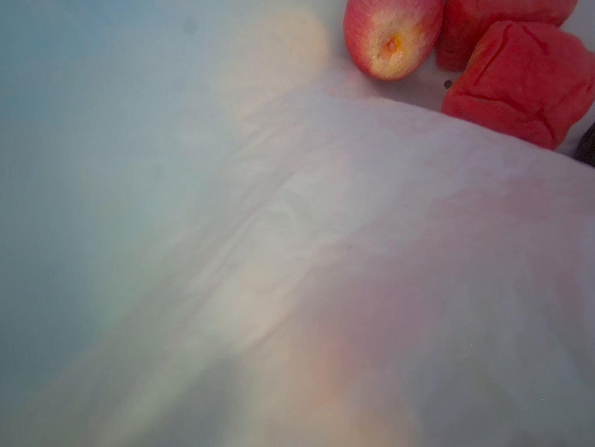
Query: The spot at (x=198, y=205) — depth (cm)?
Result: 25.2
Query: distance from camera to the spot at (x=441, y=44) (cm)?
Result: 16.8
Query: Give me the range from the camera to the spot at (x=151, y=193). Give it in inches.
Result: 11.1
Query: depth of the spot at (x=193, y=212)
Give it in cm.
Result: 25.5
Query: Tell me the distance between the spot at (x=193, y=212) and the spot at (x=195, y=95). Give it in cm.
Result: 12.1
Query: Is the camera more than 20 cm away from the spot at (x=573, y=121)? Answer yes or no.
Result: No.
